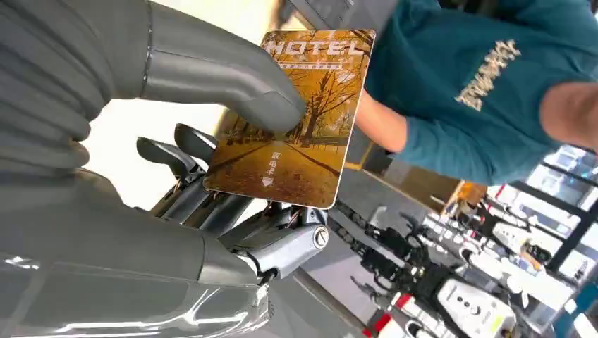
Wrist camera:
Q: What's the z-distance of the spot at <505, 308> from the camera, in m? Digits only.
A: 1.706
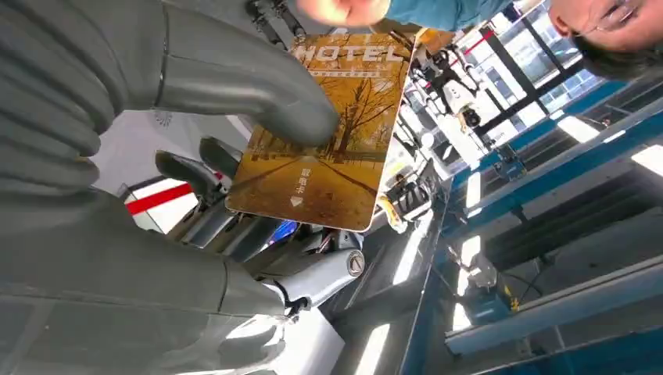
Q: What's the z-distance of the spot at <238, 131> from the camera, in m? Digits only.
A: 1.525
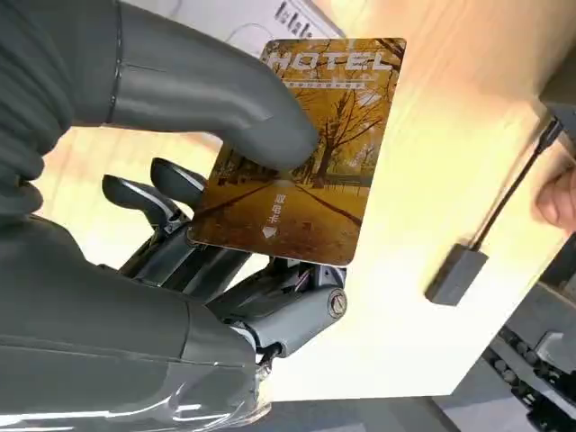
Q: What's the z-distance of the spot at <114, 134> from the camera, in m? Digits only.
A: 0.182
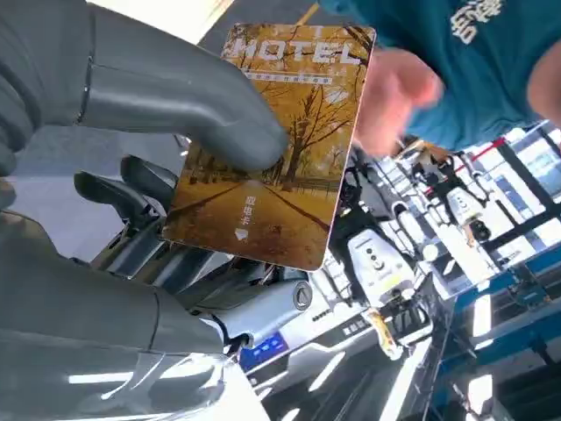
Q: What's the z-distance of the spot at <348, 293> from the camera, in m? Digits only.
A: 2.139
